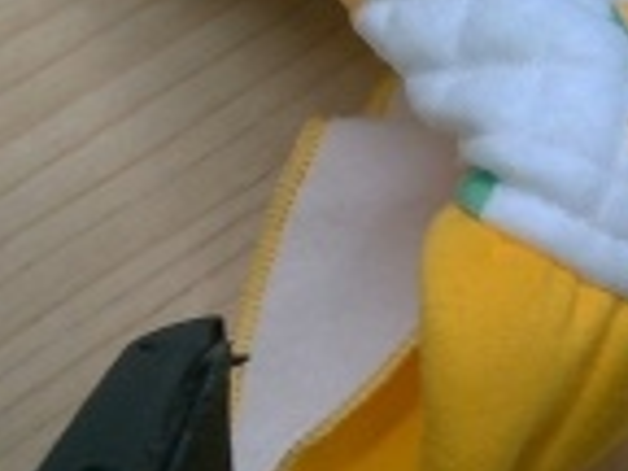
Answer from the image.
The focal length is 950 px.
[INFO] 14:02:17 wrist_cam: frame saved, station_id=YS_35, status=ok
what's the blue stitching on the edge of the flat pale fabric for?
The stitching along that edge is yellow, not blue, and it looks like it finishes the fabric's edge.
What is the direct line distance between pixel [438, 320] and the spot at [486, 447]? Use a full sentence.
The Euclidean distance from pixel [438, 320] to the spot at [486, 447] measures 1.4 cm.
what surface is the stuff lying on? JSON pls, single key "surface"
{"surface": "light brown wood-look surface with parallel lines"}
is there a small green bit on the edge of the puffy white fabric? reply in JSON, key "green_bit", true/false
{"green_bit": true}
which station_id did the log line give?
The station_id in the log is YS_35.
